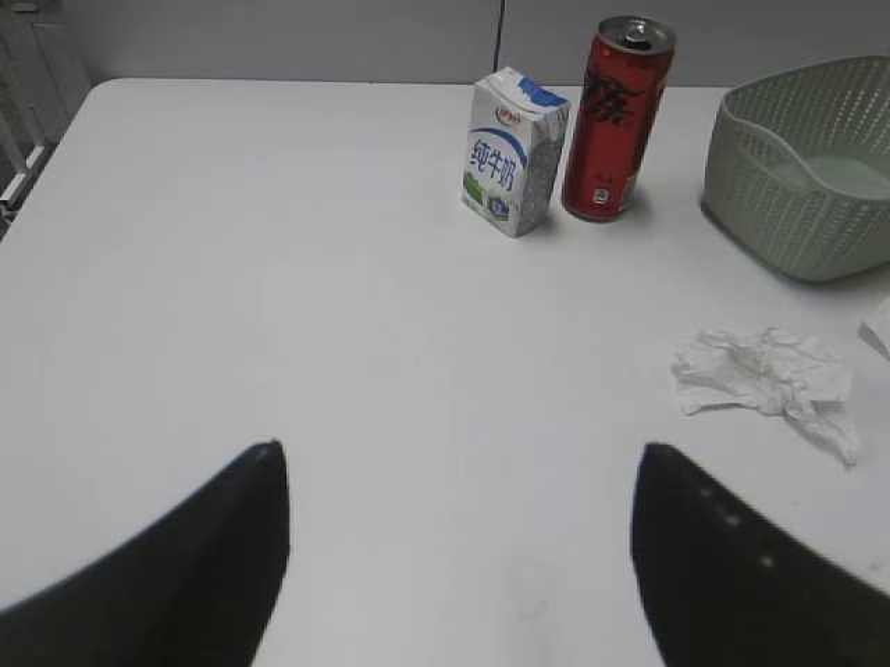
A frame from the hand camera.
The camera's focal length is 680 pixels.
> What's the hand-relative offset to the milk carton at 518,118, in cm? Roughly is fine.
right: 4 centimetres, then up: 3 centimetres, then forward: 36 centimetres
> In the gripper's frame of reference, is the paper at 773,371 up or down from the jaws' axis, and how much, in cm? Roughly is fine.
down: 12 centimetres
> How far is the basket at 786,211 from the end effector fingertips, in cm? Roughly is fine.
43 centimetres
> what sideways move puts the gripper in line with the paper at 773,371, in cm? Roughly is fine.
right: 20 centimetres
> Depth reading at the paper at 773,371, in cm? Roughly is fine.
43 centimetres
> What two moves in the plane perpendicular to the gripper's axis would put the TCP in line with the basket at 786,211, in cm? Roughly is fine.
right: 23 centimetres, then down: 3 centimetres
